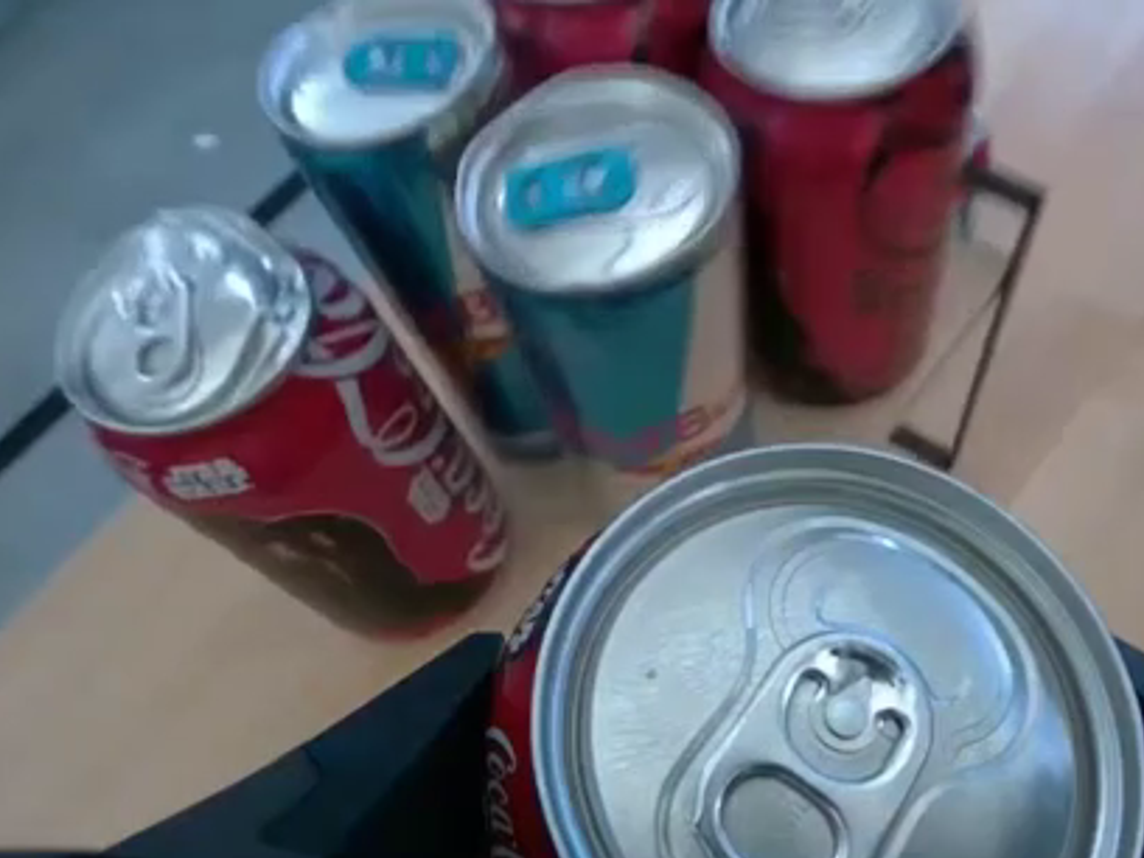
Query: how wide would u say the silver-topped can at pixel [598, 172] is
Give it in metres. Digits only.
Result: 0.046
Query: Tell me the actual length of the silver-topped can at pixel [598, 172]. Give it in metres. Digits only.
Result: 0.085
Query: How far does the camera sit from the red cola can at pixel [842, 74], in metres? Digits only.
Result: 0.188
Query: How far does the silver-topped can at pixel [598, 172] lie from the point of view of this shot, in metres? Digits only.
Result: 0.168
